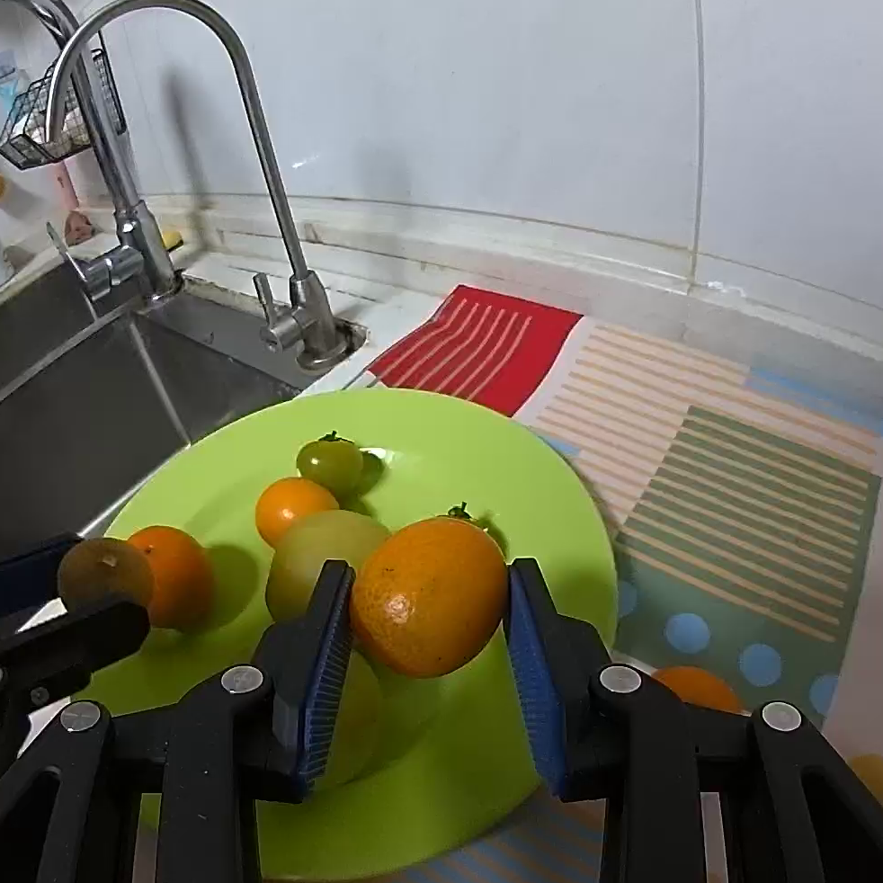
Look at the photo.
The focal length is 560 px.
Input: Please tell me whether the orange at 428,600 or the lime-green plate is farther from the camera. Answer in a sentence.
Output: For the orange at 428,600 versus the lime-green plate, the deeper object is the lime-green plate.
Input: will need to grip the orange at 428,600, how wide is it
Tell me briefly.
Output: Measured across, the orange at 428,600 comes to 3.0 cm.
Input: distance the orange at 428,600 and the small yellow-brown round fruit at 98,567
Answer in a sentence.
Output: In the real scene, the orange at 428,600 and the small yellow-brown round fruit at 98,567 are separated by 9.1 cm, point to point.
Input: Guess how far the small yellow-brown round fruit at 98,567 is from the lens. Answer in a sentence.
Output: Along the camera's viewing axis, the small yellow-brown round fruit at 98,567 is 12.6 cm out.
